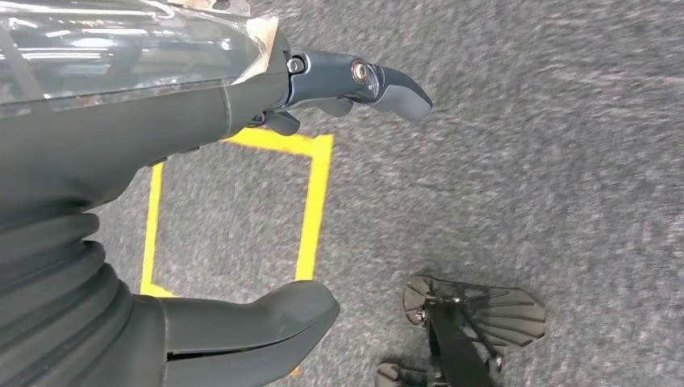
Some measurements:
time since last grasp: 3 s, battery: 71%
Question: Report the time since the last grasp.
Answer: The time since the last grasp is 3 seconds.

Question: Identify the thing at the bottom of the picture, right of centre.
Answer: It is a dark, foot-like base with ribbed, splayed sections, joined to a black leg or post.

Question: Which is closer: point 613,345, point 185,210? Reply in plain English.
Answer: It's point 613,345.

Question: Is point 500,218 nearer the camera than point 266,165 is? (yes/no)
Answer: yes

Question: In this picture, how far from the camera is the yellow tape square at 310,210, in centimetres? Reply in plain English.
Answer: Maybe 33.2 centimeters.

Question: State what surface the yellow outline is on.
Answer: The yellow outline is on the grey carpet.

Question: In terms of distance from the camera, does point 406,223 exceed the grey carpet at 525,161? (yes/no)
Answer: yes

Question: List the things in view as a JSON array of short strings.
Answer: ["robot hand", "clear plastic film", "yellow tape outline", "grey carpet", "dark foot-like bases"]

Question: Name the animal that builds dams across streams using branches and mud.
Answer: The beaver builds dams across streams using branches and mud.

